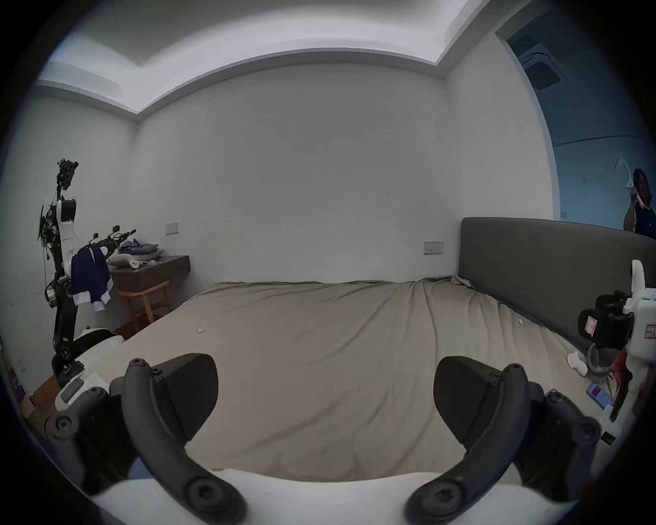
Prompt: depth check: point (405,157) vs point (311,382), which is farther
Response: point (405,157)

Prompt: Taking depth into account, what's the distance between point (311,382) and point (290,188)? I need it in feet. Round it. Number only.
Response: 4

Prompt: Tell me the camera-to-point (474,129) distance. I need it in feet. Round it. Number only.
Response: 3

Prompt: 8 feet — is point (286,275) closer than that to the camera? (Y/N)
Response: Y

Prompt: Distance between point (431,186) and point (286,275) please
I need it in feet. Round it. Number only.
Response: 4

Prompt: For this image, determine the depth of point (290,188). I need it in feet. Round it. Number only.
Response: 4

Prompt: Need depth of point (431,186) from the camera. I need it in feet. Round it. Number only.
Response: 4

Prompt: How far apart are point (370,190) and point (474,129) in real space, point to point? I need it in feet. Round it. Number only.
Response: 3

